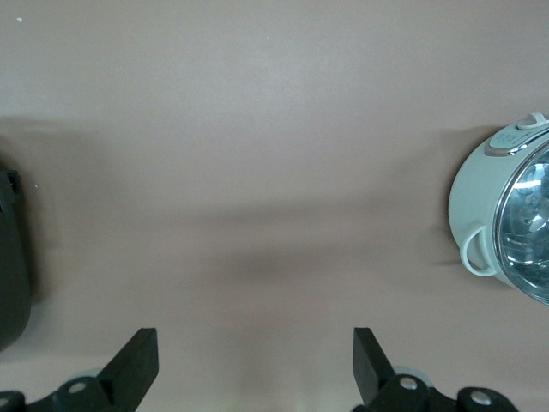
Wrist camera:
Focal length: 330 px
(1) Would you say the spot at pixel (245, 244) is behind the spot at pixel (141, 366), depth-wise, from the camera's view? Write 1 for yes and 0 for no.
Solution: 1
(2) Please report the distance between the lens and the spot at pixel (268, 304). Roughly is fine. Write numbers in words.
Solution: Fifty-seven centimetres
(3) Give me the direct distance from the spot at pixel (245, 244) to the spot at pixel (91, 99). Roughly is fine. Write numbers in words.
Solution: Thirty-two centimetres
